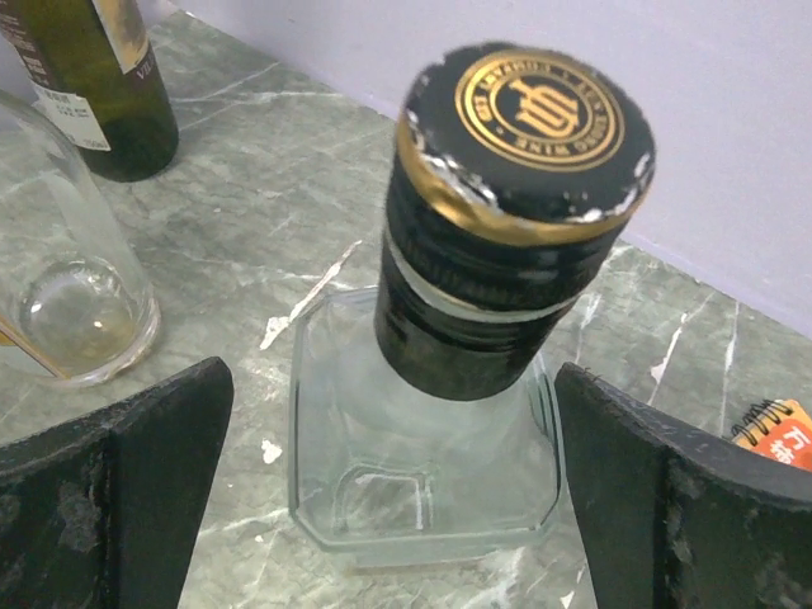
### Choose up or down. In the frame, which way is the orange notepad @ column 797, row 440 from the dark bottle @ column 99, row 76?
A: up B: down
B

### To back off from the dark bottle @ column 99, row 76, should the gripper slide right or left?
A: left B: right
B

### Tell me if the orange notepad @ column 797, row 440 is on the left or right side of the fingertips as seen in the image.
A: left B: right
B

